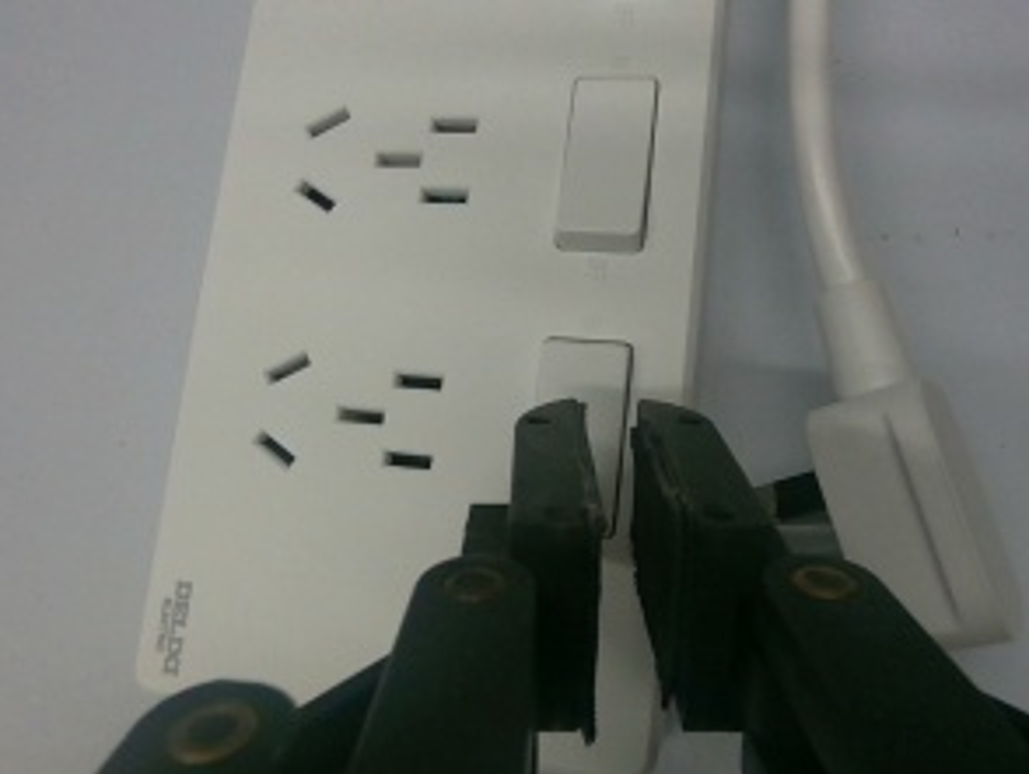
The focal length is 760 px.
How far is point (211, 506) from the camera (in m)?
0.125
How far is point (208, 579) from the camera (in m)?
0.124
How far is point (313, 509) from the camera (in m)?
0.122
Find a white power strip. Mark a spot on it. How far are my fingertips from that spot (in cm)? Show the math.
Where the fingertips would meet: at (601, 463), depth ≈ 11.2 cm
White power strip: at (453, 278), depth ≈ 12.3 cm
Ahead = object depth − fingertip depth = 12.3 − 11.2 = 1.1 cm
Right of the fingertips ≈ -2.3 cm
Down from the fingertips ≈ -2.9 cm
Total distance = √(ahead² + right² + down²) = √(1.1² + (-2.3)² + (-2.9)²) = 3.9 cm
